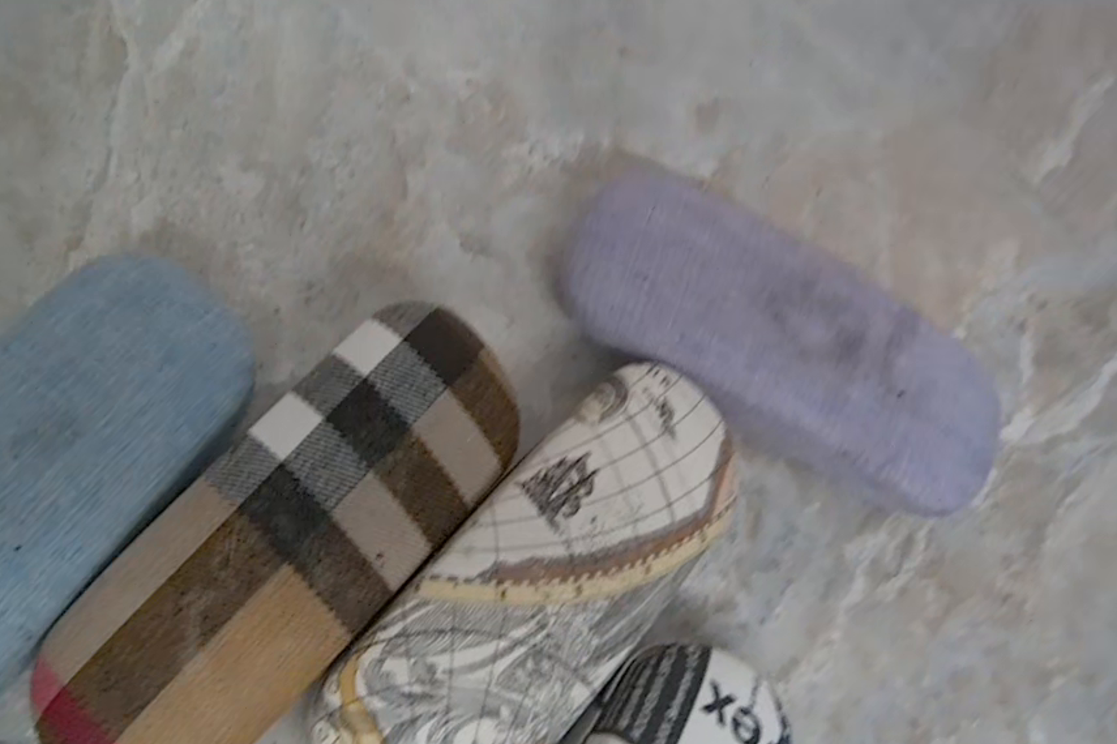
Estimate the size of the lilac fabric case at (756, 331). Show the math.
True span ≈ 15.7 cm
Endpoints: (575, 237), (993, 454)
Span in the image = √((993 − 575)² + (454 − 237)²) = 471 px
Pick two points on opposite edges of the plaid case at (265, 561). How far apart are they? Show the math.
True span ≈ 5.7 cm
Endpoints: (191, 487), (347, 644)
Span in the image = √((347 − 191)² + (644 − 487)²) = 221 px
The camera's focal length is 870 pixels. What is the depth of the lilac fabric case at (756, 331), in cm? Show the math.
Depth = focal length × true span / span in the image = 870 × 15.7 / 471 = 29.0 cm
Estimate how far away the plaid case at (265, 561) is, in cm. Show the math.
Depth = focal length × true span / span in the image = 870 × 5.7 / 221 = 22.4 cm
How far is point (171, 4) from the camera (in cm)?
30.2
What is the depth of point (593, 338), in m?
0.30
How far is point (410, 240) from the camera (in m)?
0.30
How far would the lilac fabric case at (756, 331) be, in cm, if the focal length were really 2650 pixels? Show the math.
Depth = focal length × true span / span in the image = 2650 × 15.7 / 471 = 88.3 cm
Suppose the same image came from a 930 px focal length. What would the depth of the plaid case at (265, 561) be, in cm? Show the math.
Depth = focal length × true span / span in the image = 930 × 5.7 / 221 = 24.0 cm
